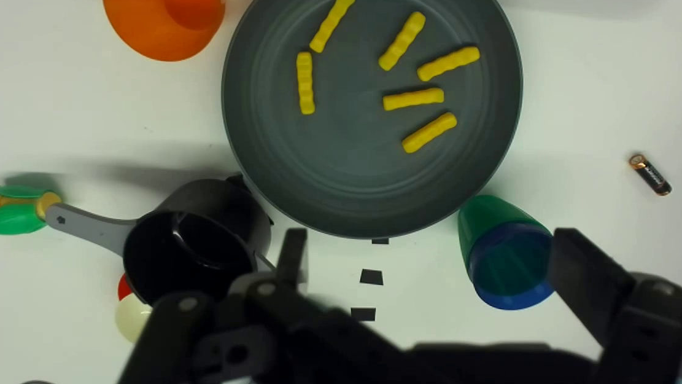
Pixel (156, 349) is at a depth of 4 in.
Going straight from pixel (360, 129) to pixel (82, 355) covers 16 in.
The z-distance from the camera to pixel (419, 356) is 4 in.
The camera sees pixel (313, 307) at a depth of 4 in.
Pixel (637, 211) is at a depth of 18 in.
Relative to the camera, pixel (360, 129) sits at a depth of 16 in.
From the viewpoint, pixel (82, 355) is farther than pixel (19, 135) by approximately 4 in.
